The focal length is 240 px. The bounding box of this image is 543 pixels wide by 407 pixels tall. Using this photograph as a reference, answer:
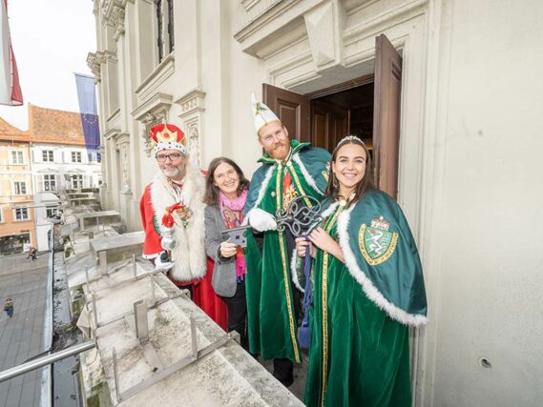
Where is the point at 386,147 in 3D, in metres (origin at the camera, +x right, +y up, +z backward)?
(0.90, 0.44, -1.91)

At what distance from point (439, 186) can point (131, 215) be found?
9.87 metres

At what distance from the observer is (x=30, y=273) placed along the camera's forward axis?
743 inches

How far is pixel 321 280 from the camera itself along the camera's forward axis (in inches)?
66.0

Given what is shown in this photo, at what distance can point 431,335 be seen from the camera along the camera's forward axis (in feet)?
7.02

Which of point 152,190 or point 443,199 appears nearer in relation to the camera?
point 443,199

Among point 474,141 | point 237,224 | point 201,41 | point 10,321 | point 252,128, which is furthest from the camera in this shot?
point 10,321

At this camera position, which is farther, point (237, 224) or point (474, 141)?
point (237, 224)

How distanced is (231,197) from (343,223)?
4.00ft

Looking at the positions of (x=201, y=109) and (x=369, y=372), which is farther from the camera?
(x=201, y=109)

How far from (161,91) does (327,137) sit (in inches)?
200

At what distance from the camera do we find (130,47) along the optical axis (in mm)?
8513

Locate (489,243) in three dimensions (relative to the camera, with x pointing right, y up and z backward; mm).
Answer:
(1615, -296, -1792)

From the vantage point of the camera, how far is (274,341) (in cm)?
217

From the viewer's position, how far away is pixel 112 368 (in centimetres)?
125

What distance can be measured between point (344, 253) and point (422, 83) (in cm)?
168

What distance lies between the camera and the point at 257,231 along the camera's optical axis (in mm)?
2000

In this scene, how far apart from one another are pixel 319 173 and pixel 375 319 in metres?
1.14

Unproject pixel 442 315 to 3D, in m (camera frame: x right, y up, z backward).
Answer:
(1.46, -0.95, -2.07)

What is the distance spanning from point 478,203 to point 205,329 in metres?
2.11

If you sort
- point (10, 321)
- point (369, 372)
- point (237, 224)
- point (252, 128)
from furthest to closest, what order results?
1. point (10, 321)
2. point (252, 128)
3. point (237, 224)
4. point (369, 372)

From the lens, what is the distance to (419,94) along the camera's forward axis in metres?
2.11

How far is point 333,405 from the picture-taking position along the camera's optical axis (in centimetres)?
156
